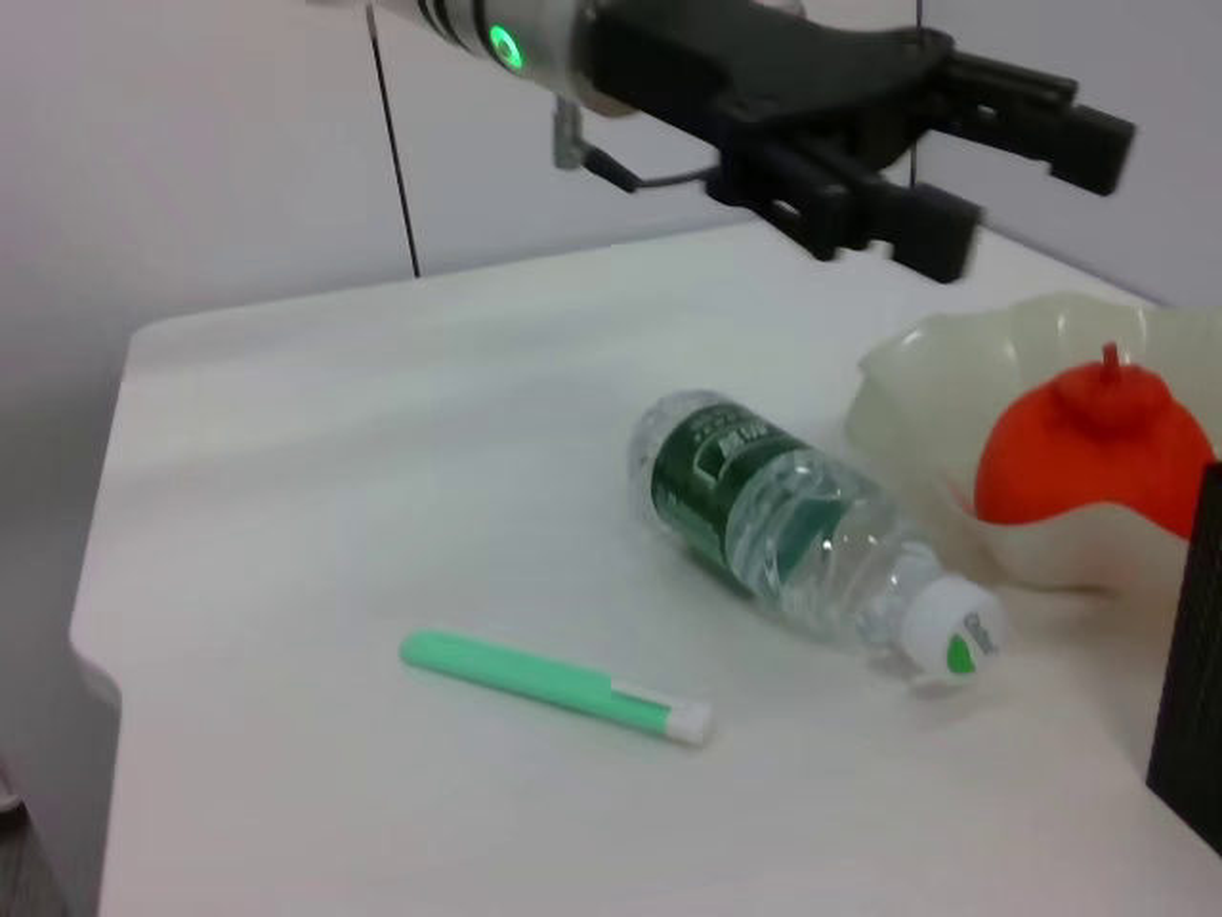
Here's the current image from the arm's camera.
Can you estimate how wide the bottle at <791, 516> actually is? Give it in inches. 2.4 inches or so.
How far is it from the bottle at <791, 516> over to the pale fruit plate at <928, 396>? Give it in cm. Around 13.8 centimeters.
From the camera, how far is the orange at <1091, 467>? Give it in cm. 43.1 centimeters from the camera.
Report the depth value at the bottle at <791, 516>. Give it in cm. Looks like 41.0 centimeters.
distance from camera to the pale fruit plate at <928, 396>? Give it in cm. 51.4 centimeters or so.
